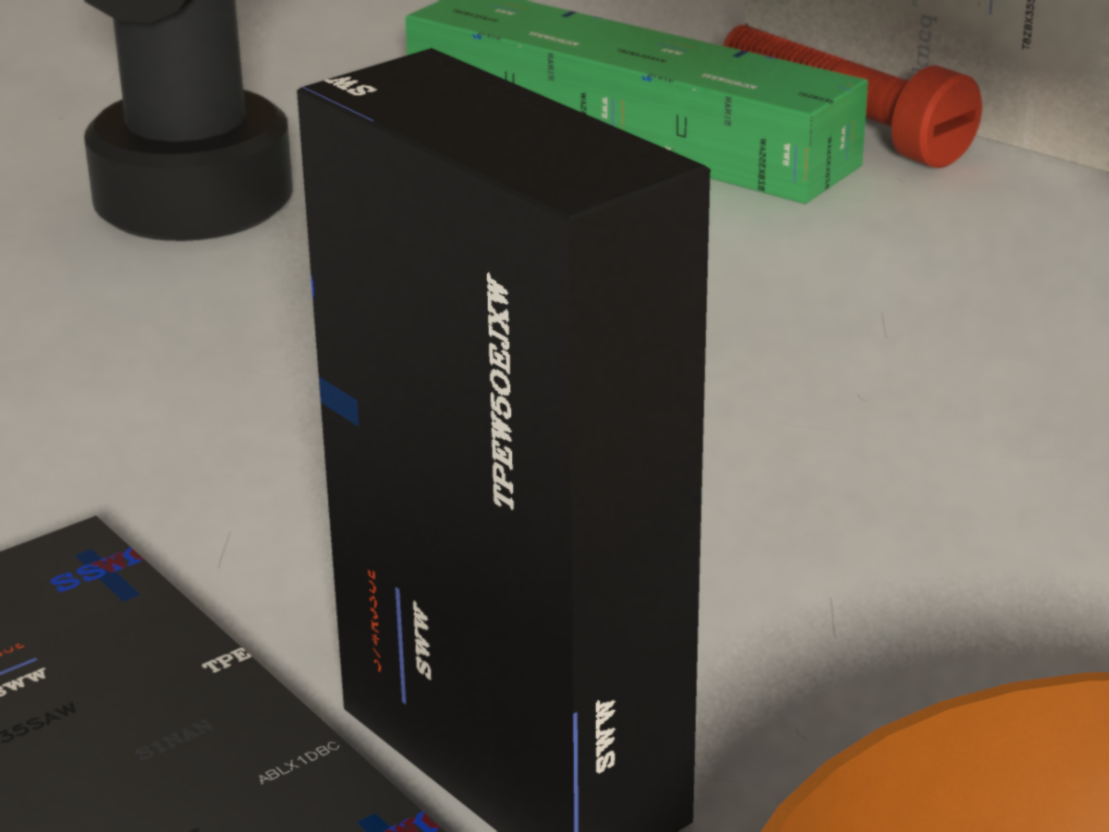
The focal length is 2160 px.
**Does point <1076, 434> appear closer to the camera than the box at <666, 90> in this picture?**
Yep

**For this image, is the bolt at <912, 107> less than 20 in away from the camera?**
Nope

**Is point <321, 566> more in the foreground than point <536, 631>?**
Nope

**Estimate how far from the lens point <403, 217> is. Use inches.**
Estimated at 18.0 in.

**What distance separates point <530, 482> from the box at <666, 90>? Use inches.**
Somewhere around 16.4 in.

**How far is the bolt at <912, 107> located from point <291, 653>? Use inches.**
Straight line: 14.9 in.

